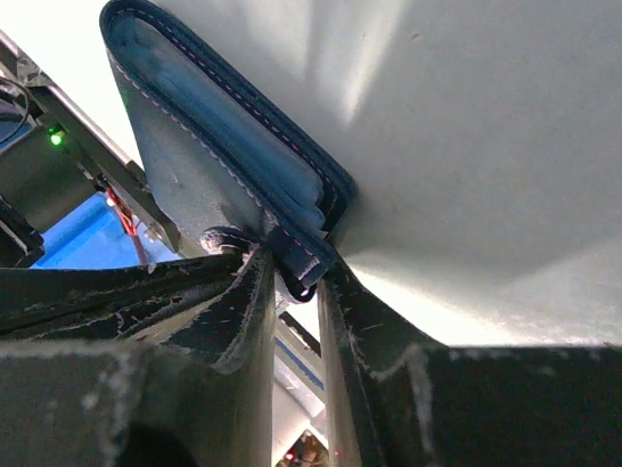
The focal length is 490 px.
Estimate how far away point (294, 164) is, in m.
0.108
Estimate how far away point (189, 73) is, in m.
0.113
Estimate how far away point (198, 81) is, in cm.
11.3
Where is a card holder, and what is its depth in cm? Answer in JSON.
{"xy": [245, 179], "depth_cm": 10.8}
